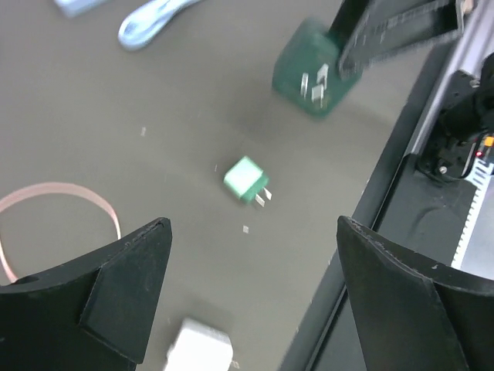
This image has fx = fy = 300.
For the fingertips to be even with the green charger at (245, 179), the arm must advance 16.8 centimeters.
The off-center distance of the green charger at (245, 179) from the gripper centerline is 0.9 centimeters left.
